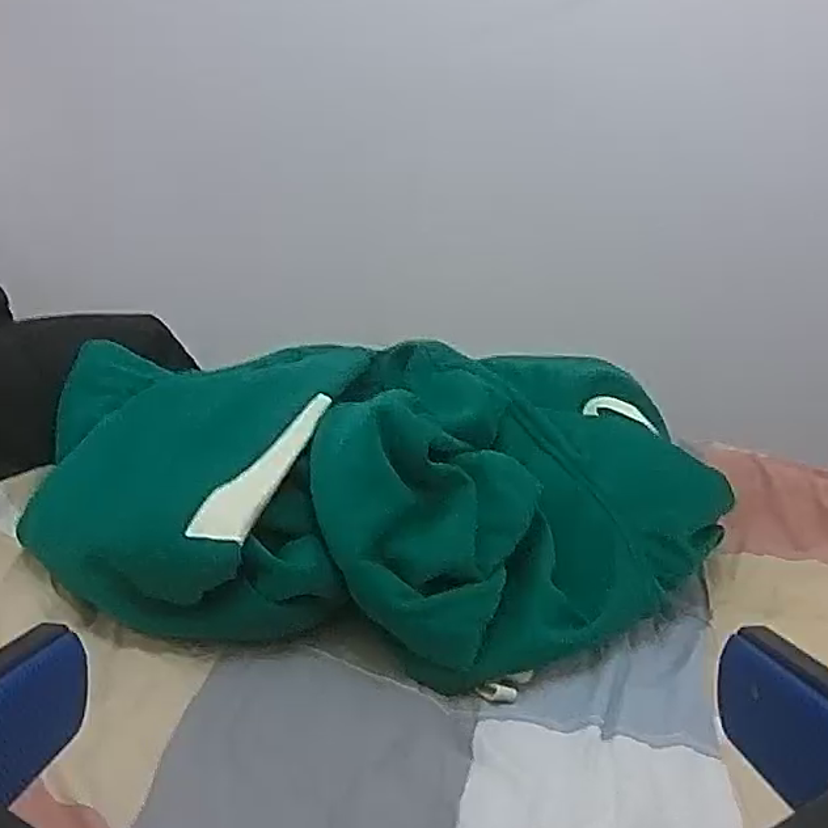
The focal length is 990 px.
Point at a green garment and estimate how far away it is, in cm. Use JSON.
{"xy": [506, 515], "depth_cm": 58.1}
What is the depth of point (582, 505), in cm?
62.4
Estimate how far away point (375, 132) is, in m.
1.71
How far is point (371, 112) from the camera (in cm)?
169.5
